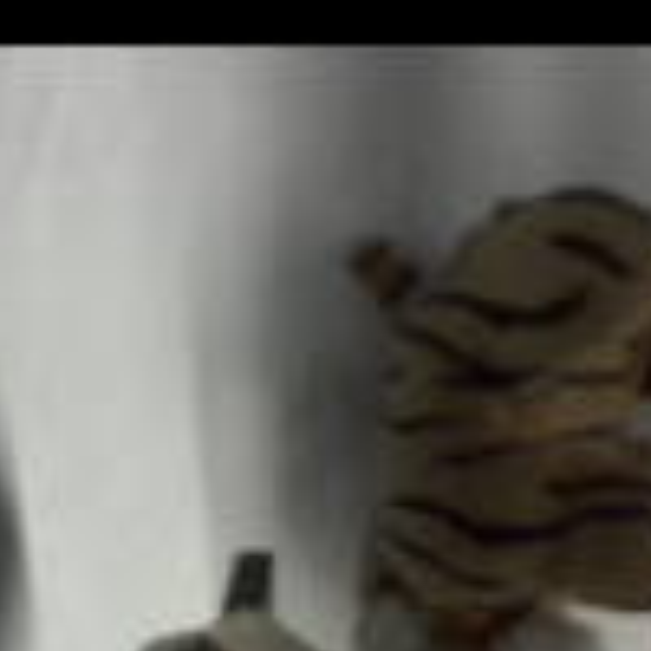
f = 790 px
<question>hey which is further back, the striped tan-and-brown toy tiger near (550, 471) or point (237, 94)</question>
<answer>I'd go with point (237, 94).</answer>
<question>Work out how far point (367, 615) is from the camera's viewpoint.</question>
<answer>I'd say 0.158 meters.</answer>
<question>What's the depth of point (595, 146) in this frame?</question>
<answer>It's 0.196 meters away.</answer>
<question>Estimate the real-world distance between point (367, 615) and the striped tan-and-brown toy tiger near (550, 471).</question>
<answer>I'd say 0.051 meters.</answer>
